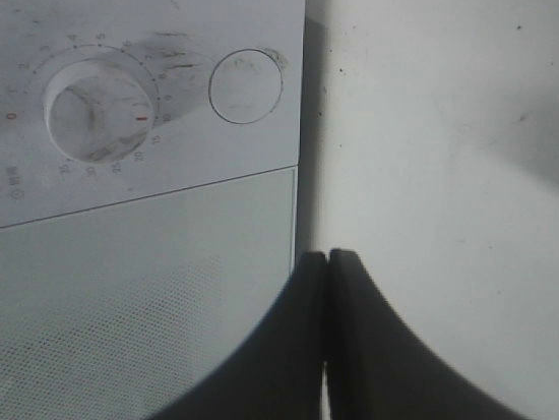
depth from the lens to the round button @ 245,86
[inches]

~9.2 inches

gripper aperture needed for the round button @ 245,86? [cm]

~3.5 centimetres

